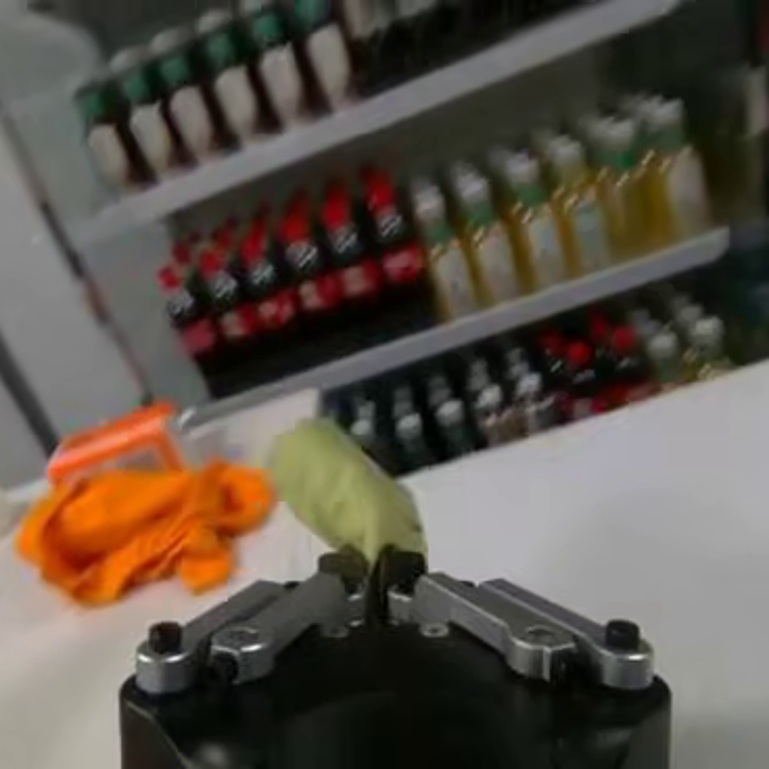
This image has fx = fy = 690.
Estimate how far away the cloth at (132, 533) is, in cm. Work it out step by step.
Real size: about 23.9 cm
Endpoints: (20, 549), (266, 514)
Size in pixels = sqrt((266 - 20)^2 + (549 - 514)^2) = 248 px
Depth = focal length * real size / size in pixels = 690 * 23.9 / 248 = 66.5 cm
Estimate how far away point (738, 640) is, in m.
0.38
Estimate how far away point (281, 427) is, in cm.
84.4
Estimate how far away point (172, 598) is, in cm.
61.4
